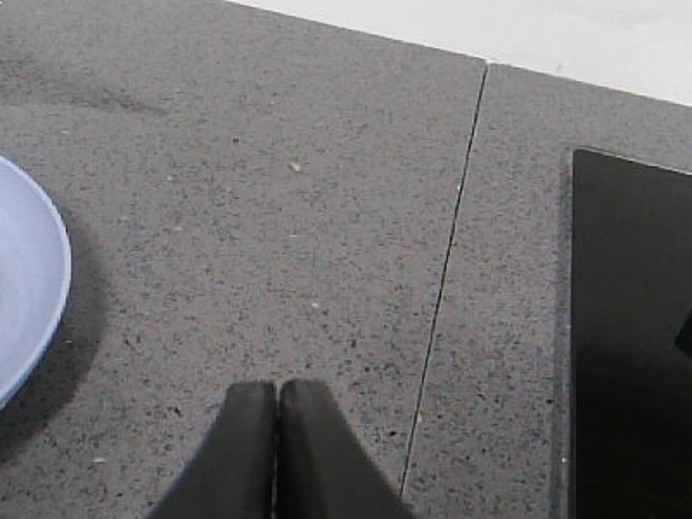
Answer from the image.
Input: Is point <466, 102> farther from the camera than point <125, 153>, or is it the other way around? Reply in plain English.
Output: Between point <466, 102> and point <125, 153>, the more distant from the lens is point <466, 102>.
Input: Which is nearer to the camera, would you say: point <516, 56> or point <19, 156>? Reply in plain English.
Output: Of point <516, 56> and point <19, 156>, the camera is closer to point <19, 156>.
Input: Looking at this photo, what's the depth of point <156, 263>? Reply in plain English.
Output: As far as I can tell, point <156, 263> is 15.4 inches from the camera.
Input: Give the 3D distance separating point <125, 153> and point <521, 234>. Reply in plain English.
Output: The distance of point <125, 153> from point <521, 234> is about 8.5 inches.
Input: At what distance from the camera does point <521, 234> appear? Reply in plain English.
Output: Looking through the camera, point <521, 234> is about 18.2 inches away.
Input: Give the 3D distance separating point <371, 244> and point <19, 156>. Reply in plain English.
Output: From point <371, 244> to point <19, 156> it is 7.4 inches.
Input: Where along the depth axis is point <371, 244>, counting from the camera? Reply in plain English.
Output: From the lens, point <371, 244> is about 17.0 inches away.
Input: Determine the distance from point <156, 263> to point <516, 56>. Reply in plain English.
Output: From point <156, 263> to point <516, 56> it is 13.1 inches.
